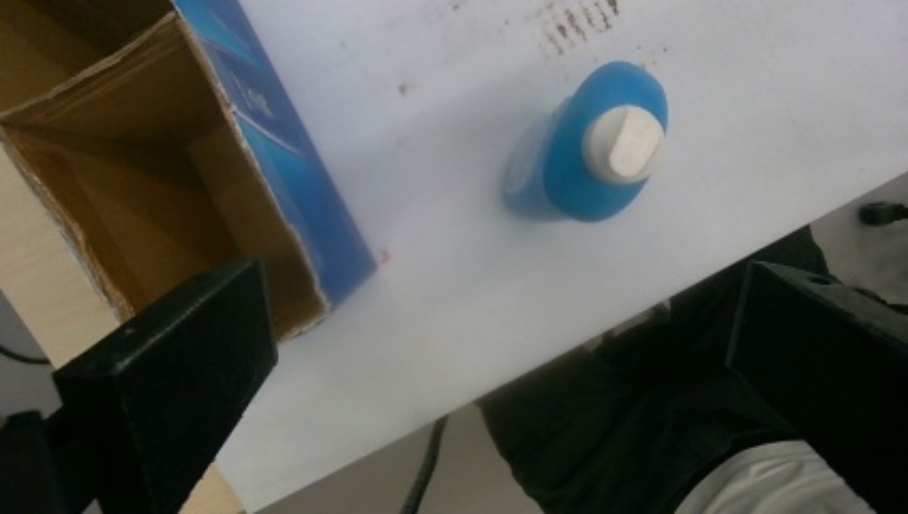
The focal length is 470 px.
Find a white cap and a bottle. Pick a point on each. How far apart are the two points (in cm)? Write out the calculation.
White cap: at (626, 133), depth ≈ 18.9 cm
Bottle: at (585, 157), depth ≈ 20.4 cm
Offset in the image plane ≈ 1.4 cm
Depth offset = 20.4 - 18.9 = 1.5 cm
Straight-line distance = √(offset in the image plane² + depth offset²) = √(1.4² + 1.5²) = 2.1 cm
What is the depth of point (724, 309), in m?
0.55
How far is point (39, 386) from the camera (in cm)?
105.6
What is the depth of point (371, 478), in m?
1.05
